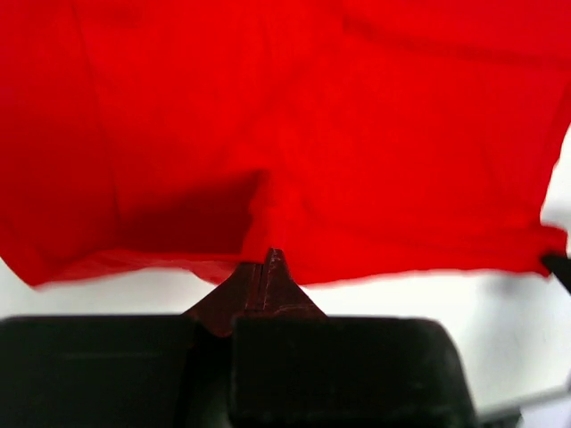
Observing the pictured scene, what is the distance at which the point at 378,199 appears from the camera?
345 mm

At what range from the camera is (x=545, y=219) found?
1.542 feet

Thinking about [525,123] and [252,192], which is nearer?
[252,192]

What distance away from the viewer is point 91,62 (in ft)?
0.742

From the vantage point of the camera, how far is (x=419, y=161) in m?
0.352

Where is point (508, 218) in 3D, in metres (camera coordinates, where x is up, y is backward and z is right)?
(-0.001, -0.424, 0.280)

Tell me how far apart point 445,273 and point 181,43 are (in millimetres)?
378

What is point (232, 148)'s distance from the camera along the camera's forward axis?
0.281m

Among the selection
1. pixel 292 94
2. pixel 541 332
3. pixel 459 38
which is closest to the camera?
pixel 292 94

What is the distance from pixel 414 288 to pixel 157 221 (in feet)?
0.985

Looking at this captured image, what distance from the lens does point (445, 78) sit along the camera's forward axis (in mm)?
334

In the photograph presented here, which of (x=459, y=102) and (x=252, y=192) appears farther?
(x=459, y=102)

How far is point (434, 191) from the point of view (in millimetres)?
369

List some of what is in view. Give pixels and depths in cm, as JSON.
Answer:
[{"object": "t-shirt", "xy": [312, 134], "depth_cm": 30.3}]

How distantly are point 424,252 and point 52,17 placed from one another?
384 mm

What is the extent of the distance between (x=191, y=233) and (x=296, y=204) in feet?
0.313

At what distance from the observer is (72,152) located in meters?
0.240

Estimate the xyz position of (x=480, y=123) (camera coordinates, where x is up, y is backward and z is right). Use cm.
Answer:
(10.0, -36.9, 21.5)
